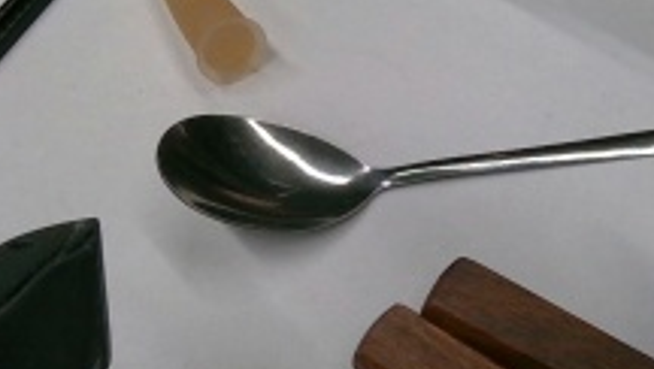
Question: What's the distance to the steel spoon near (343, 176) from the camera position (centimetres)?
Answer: Roughly 15.8 cm

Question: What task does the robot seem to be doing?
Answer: Possibly reaching for a spoon

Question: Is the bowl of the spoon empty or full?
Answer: Empty

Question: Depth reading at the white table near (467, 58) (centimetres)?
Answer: Roughly 18.7 cm

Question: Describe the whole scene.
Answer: A shiny metal spoon lies on a plain white surface with its handle running off to the right. Above it is the rounded end of a translucent tan object, and two brown wooden pieces lie side by side at the lower right. Dark objects show at the lower left and in the upper left corner.

